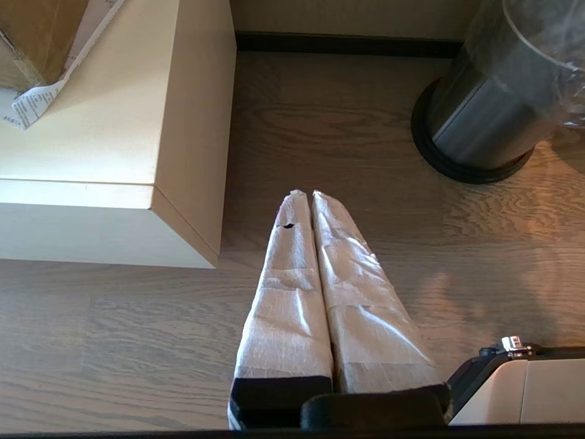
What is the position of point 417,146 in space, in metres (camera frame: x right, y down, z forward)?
(0.240, -0.141, 0.777)

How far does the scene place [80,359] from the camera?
63.9cm

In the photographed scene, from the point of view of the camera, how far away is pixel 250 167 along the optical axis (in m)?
0.754

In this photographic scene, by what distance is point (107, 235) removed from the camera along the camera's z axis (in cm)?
37.1

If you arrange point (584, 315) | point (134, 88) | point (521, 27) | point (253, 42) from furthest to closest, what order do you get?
point (253, 42)
point (584, 315)
point (521, 27)
point (134, 88)

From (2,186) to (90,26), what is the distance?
5.90 inches

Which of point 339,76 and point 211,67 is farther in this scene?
point 339,76

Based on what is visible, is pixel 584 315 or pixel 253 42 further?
pixel 253 42

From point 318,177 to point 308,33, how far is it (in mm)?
278

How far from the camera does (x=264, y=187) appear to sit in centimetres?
74.3

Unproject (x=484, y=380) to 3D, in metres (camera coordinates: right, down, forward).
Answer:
(0.204, 0.172, 0.425)

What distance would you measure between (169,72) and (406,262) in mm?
534

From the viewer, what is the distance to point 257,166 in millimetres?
756

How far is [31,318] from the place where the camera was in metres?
0.655

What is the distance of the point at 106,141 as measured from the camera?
297 millimetres

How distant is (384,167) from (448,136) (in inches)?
4.85

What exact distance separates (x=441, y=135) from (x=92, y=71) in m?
0.582

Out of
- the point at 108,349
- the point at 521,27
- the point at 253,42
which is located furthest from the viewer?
the point at 253,42

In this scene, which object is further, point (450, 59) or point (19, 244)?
point (450, 59)

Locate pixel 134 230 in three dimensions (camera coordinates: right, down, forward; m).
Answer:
(-0.141, 0.010, 0.347)

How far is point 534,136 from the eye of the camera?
59.3 centimetres

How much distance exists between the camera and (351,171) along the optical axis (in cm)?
75.8

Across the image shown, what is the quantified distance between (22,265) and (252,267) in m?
0.414
